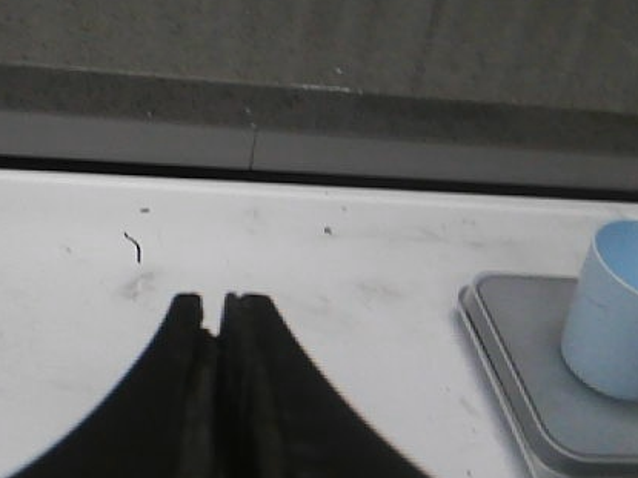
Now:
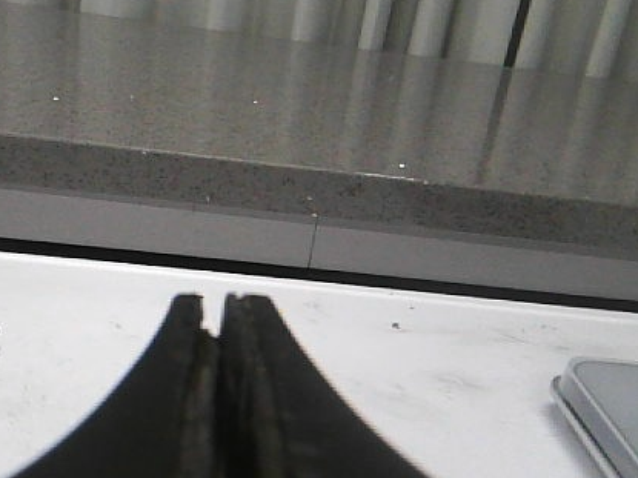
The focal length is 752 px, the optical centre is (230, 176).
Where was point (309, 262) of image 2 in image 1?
[248, 165]
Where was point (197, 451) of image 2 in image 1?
on the gripper
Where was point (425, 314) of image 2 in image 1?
[355, 213]
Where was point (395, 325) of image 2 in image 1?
[327, 230]
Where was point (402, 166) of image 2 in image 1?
[339, 71]
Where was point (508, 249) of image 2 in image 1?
[436, 148]
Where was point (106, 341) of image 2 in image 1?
[57, 268]
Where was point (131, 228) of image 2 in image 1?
[76, 140]
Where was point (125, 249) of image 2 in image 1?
[72, 158]
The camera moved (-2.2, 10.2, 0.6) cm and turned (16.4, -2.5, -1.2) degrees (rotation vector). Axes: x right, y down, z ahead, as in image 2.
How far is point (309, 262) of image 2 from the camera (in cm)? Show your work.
Match in image 1: (248, 165)
Lens distortion: small
Without the rotation = (248, 165) rotated by (-16.4, 2.5, 1.2) degrees = (280, 386)
Parallax in y = 386 - 262 = 124 px
Pixels from centre = 386 - 176 = 210 px
Depth = (focal length * move down - pixels from centre * move ahead) / parallax = (752 * 10.2 - 210 * 0.6) / 124 = (7670.4 - 126) / 124 = 7544.4 / 124 = 60.8 cm
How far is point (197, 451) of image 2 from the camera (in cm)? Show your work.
Match in image 1: it moves with the camera, so can't triangulate
Estimated depth ≈ 7.6 cm
